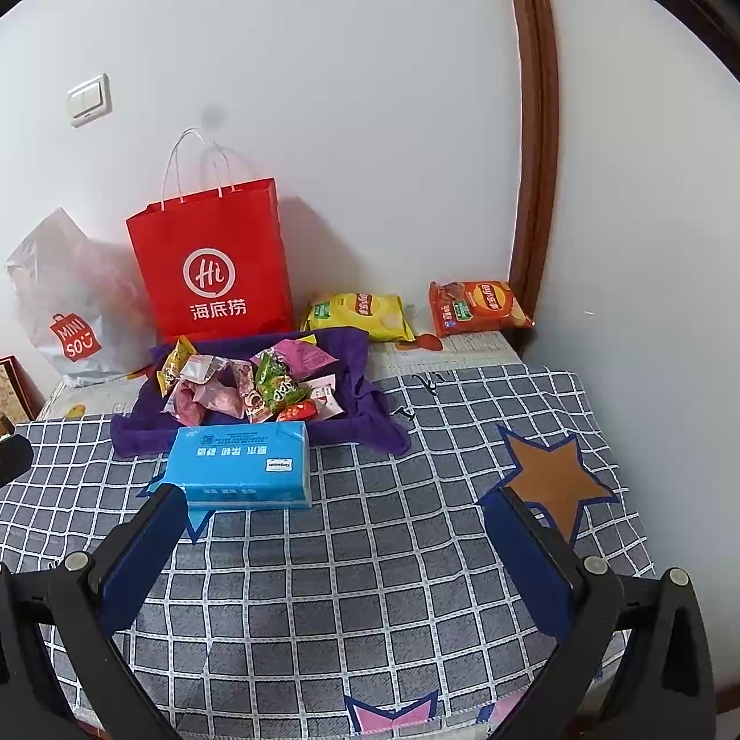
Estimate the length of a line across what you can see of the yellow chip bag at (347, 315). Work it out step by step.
Actual size ≈ 17.1 cm
Edge pixels: (308, 312), (406, 320)
Apparent size = sqrt((406 - 308)^2 + (320 - 312)^2) = 98 px
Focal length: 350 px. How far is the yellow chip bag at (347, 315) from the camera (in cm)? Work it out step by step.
Distance from the camera = focal length * actual size / apparent size = 350 * 17.1 / 98 = 61.1 cm
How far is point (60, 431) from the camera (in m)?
0.449
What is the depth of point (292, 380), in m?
0.471
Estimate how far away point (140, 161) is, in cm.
44.7
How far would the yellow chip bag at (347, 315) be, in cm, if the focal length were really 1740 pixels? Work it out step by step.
Distance from the camera = focal length * actual size / apparent size = 1740 * 17.1 / 98 = 303.6 cm
